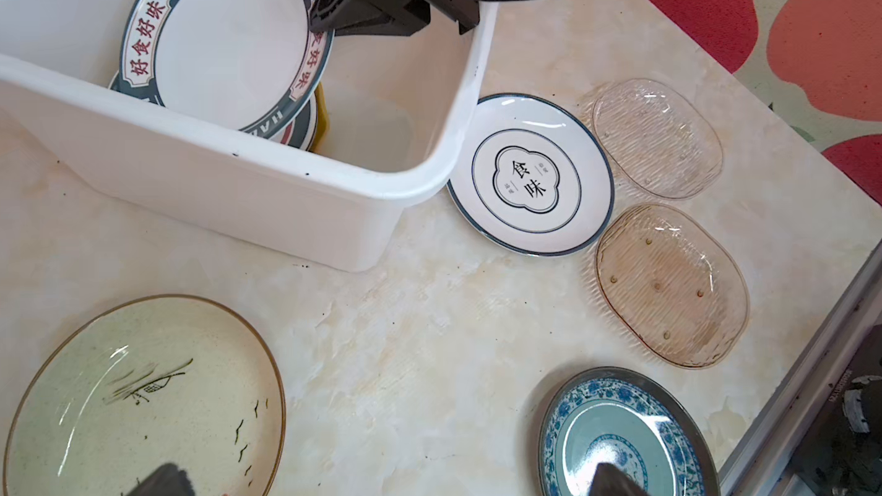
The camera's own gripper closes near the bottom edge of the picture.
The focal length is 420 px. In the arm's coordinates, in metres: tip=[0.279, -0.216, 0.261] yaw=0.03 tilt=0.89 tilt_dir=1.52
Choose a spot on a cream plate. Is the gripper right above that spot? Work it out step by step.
Cream plate: at (143, 428)
Where the gripper would land: (350, 458)
Error right in the image ~ -0.152 m
Error up in the image ~ 0.021 m
Image right, in the arm's axes = (cos(yaw), sin(yaw)) = (cos(0.03), sin(0.03)) = (1.000, 0.030)
Image up, in the arm's axes = (-sin(yaw), cos(yaw)) = (-0.030, 1.000)
Move = error right * image right + error up * image up = -0.152 * (1.000, 0.030) + 0.021 * (-0.030, 1.000) = (-0.153, 0.016) m
New position = tip + move = (0.279, -0.216) + (-0.153, 0.016) = (0.126, -0.200) m
Length of the move = sqrt((-0.153)**2 + 0.016**2) = 0.154 m
Lined up (within 0.02 m)? 0.154 >= 0.02, so no
